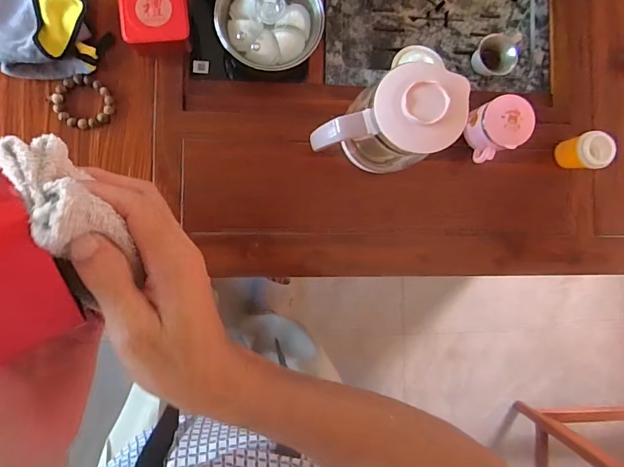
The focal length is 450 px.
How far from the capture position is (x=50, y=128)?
656 mm

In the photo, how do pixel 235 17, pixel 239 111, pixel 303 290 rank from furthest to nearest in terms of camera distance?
pixel 303 290 → pixel 239 111 → pixel 235 17

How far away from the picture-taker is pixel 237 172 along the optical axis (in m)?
0.71

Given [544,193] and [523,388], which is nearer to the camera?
[544,193]

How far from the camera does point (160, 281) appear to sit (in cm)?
25.8

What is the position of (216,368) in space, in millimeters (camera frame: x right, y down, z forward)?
(-59, 80, 277)

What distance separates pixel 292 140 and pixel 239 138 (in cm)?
8.7

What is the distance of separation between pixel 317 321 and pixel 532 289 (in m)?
0.72

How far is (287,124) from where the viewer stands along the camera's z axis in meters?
0.72

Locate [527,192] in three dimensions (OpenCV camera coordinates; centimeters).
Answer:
(36.2, -7.3, 76.1)

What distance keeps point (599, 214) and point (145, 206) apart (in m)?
0.79

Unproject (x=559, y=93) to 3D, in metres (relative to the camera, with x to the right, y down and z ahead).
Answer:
(0.440, -0.252, 0.785)

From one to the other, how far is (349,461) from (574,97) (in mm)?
728

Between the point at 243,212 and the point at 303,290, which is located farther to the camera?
the point at 303,290

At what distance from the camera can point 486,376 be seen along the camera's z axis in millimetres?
1506

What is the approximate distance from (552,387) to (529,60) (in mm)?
1220

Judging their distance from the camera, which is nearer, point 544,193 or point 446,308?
point 544,193

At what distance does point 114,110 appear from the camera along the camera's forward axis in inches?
26.24

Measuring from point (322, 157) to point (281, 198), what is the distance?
9.4 cm

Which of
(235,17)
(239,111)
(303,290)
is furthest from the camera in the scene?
(303,290)

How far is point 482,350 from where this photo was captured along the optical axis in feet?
4.92

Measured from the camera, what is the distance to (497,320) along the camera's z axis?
149.8 centimetres

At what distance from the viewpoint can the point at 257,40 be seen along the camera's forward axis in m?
0.63
